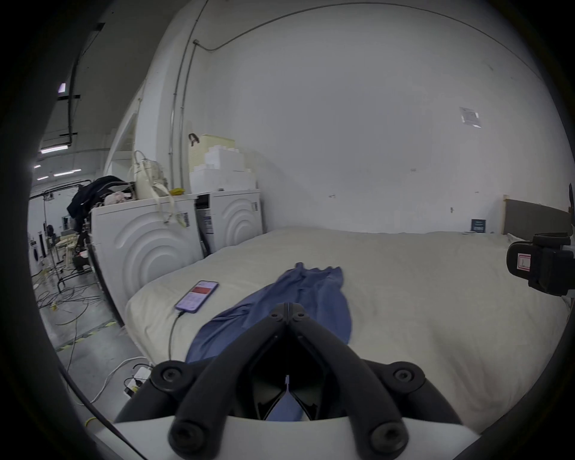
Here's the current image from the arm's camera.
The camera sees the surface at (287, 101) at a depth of 1.234 m.
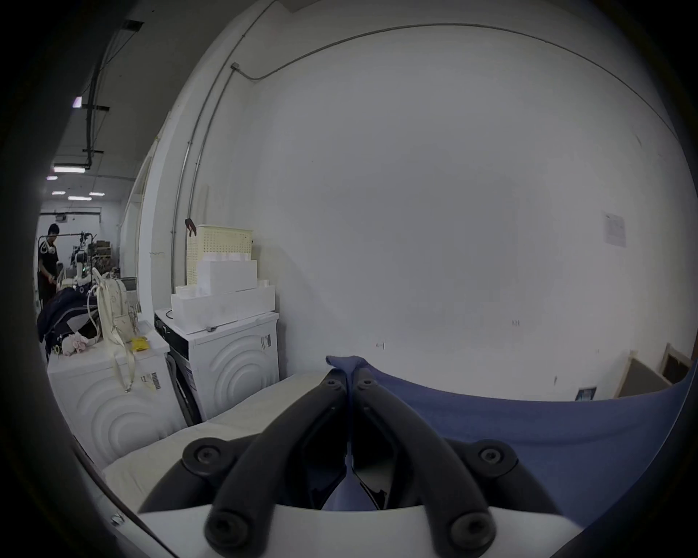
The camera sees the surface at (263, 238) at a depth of 1.327 m.
